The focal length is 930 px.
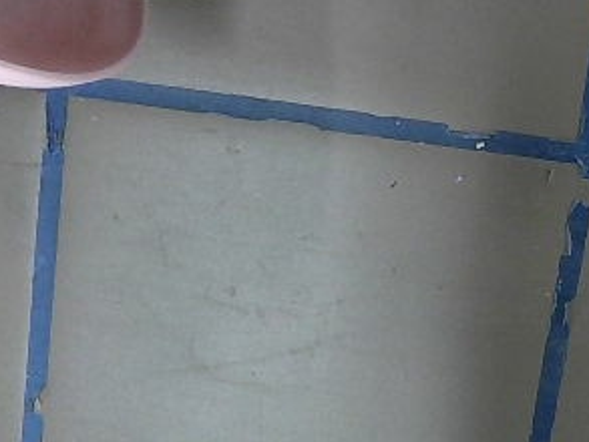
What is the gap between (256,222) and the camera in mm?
430

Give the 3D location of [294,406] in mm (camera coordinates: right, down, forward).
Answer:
(0, 88, 443)

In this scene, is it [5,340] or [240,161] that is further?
[5,340]

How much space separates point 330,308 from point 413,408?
0.062 m

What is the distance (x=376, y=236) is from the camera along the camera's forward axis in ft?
1.389

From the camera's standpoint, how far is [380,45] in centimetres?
40.8

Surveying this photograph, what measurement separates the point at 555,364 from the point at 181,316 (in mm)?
175

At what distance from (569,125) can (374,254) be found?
0.343 feet

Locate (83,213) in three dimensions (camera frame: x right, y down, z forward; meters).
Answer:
(-0.097, -0.003, 0.441)

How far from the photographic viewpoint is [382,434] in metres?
0.439

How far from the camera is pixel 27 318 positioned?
45.4 cm

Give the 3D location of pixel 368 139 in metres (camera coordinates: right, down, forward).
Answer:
(0.033, -0.037, 0.417)

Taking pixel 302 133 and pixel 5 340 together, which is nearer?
pixel 302 133

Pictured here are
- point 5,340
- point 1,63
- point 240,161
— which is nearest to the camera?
point 1,63

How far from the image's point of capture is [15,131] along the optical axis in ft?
1.439

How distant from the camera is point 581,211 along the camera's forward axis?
0.408 m

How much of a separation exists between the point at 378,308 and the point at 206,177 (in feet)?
0.325

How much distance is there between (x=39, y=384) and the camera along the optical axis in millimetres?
459

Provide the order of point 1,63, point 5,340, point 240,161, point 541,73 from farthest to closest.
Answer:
1. point 5,340
2. point 240,161
3. point 541,73
4. point 1,63

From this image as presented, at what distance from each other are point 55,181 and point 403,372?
0.600 ft

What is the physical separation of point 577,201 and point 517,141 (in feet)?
0.126

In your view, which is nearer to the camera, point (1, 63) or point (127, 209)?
point (1, 63)

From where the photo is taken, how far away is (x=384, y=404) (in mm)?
437
